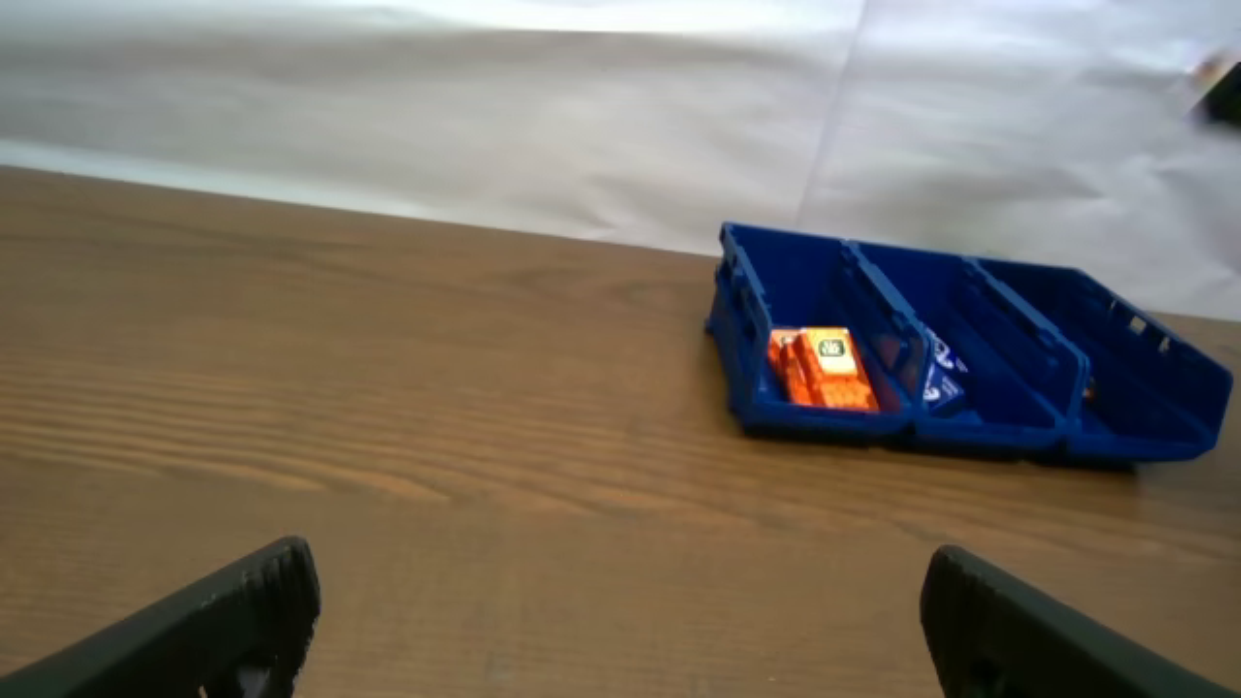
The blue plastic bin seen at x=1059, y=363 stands 8.3 cm high.
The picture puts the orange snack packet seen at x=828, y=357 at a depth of 39.9 cm.
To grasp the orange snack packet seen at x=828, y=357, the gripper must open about 3.5 cm.
